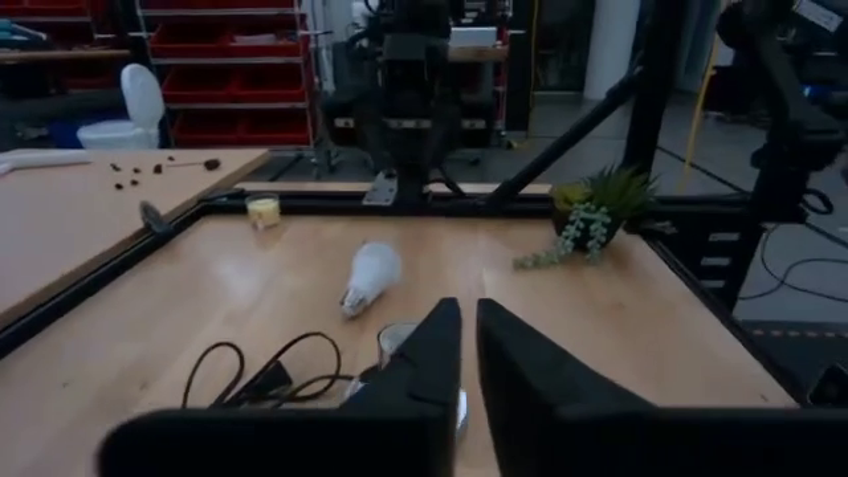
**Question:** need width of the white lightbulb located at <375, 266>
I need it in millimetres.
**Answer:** 47

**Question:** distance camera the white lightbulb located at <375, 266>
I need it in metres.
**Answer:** 0.477

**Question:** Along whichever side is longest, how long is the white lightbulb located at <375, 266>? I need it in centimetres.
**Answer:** 7.2

